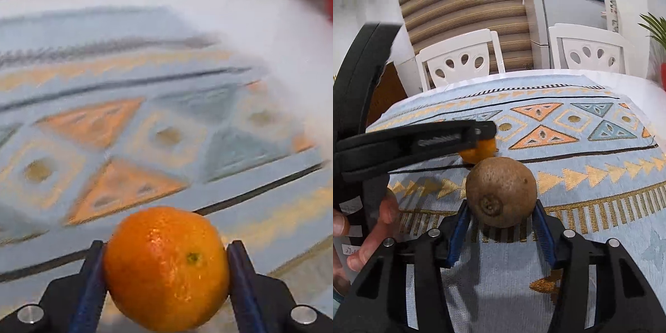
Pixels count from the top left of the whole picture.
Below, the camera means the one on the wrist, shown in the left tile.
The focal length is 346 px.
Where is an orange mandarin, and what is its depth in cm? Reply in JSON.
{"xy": [166, 268], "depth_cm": 9.6}
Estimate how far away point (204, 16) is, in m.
0.469
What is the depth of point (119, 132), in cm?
25.8
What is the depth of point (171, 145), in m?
0.262
